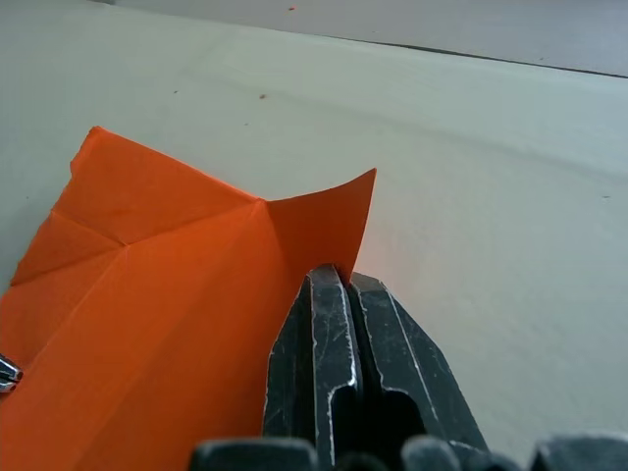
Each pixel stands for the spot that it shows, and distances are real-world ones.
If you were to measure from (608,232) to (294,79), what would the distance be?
0.474ft

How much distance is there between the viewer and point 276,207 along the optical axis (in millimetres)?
130

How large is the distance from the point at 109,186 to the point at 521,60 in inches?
7.12

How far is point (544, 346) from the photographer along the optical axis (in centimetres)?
9.9

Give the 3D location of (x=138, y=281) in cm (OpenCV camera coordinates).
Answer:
(-5.9, 1.6, 12.8)

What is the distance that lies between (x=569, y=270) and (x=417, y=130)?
0.074 meters

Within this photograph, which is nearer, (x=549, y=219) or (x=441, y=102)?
(x=549, y=219)

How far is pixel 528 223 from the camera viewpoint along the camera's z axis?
12.1 centimetres

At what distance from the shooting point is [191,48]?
8.92 inches

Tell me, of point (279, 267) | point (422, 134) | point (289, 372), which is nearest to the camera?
point (289, 372)

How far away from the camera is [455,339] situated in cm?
10.3

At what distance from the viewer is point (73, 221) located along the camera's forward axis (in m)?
0.140

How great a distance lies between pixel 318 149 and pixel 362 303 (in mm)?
97

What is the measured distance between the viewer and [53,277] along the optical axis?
13.4 centimetres

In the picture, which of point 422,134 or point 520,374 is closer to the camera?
point 520,374

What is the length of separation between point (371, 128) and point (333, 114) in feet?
0.066

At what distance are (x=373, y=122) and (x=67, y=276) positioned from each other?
5.12 inches

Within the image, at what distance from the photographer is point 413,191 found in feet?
0.442

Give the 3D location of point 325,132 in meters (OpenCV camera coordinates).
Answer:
(0.005, -0.042, 0.163)

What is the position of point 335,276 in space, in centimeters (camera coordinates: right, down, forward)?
(0.4, 0.9, 8.4)

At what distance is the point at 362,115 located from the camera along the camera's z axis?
165mm

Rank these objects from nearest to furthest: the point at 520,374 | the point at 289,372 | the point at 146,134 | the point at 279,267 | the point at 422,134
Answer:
the point at 289,372
the point at 520,374
the point at 279,267
the point at 422,134
the point at 146,134

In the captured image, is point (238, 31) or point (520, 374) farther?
point (238, 31)
